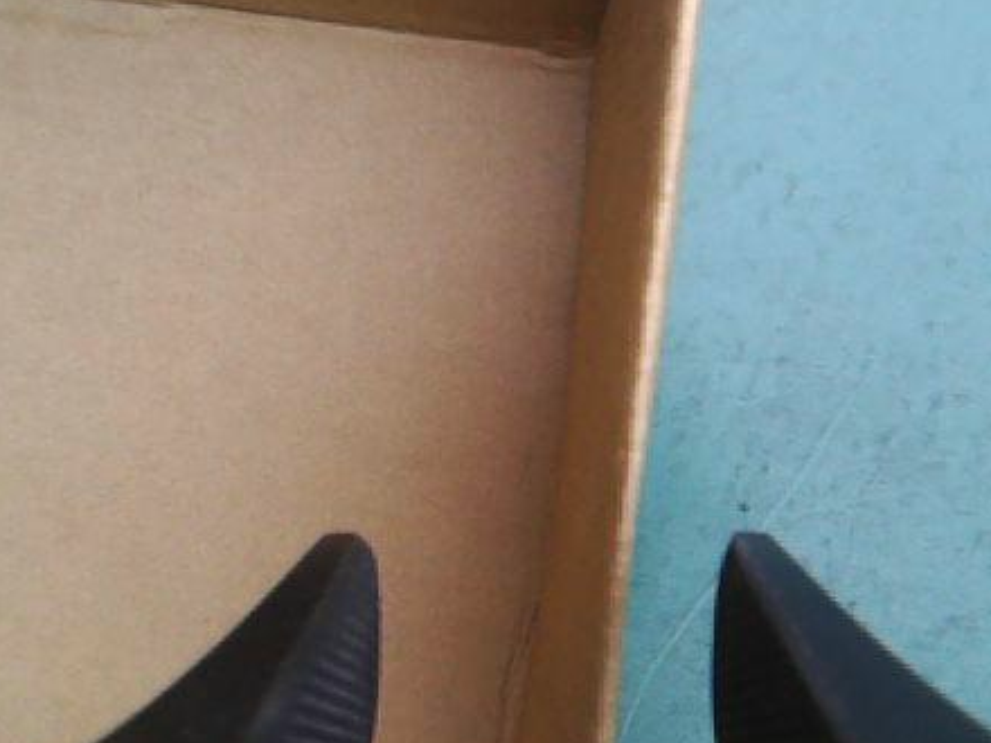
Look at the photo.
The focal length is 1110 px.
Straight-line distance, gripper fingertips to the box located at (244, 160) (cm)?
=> 14.8
